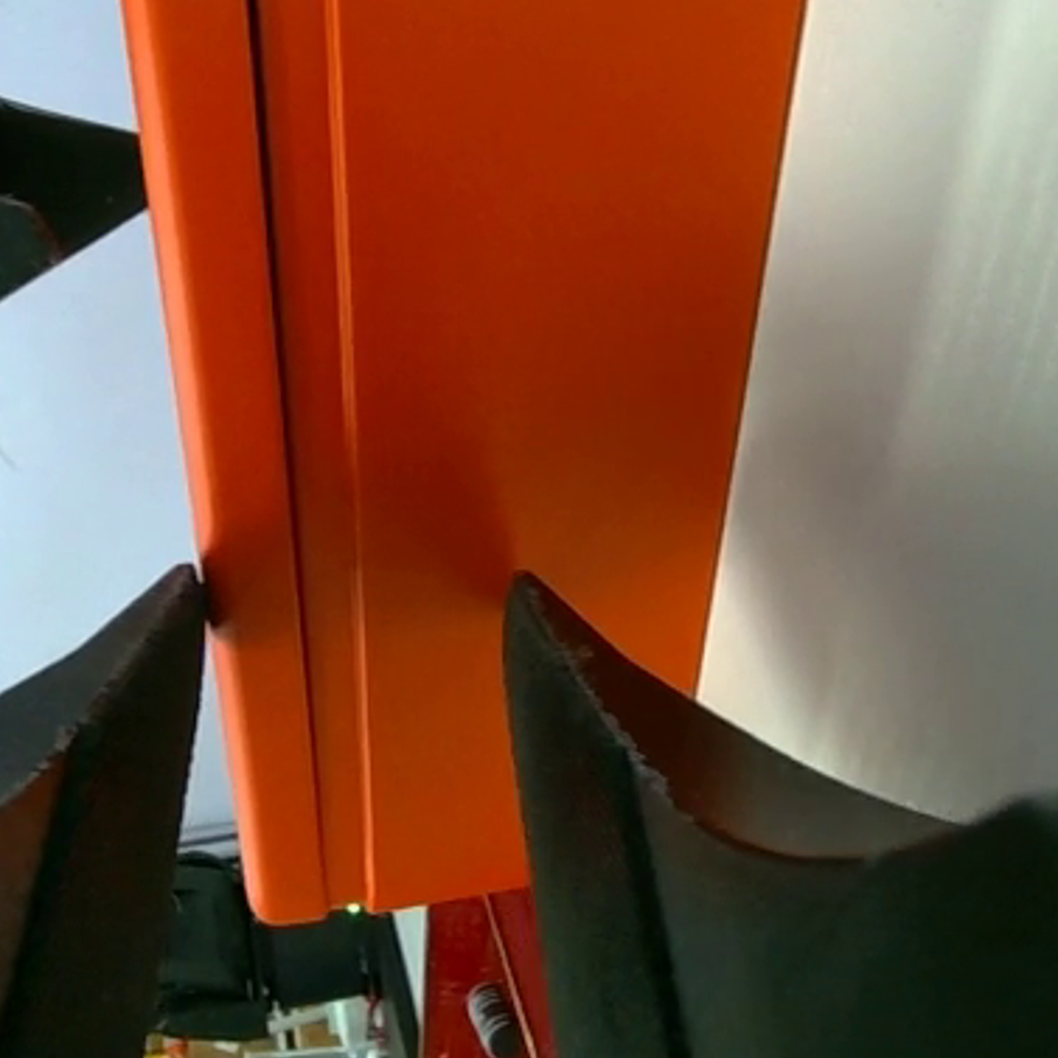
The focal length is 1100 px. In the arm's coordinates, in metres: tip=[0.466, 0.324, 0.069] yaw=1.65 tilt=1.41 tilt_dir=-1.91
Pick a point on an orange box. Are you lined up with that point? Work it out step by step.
Orange box: pixel (425, 211)
Going straight down, the gripper lands at: (351, 594)
Gap right in the picture ~ 0.005 m
Gap up in the picture ~ 0.054 m
Picture right, in the arm's axes = (cos(yaw), sin(yaw)) = (cos(1.65), sin(1.65)) = (-0.079, 0.997)
Picture up, in the arm's axes = (-sin(yaw), cos(yaw)) = (-0.997, -0.079)
Move = gap right * picture right + gap up * picture up = 0.005 * (-0.079, 0.997) + 0.054 * (-0.997, -0.079) = (-0.054, 0.001) m
New position = tip + move = (0.466, 0.324) + (-0.054, 0.001) = (0.412, 0.325) m
Distance to move = sqrt((-0.054)**2 + 0.001**2) = 0.054 m
Lined up (within 0.02 m)? 0.054 >= 0.02, so no
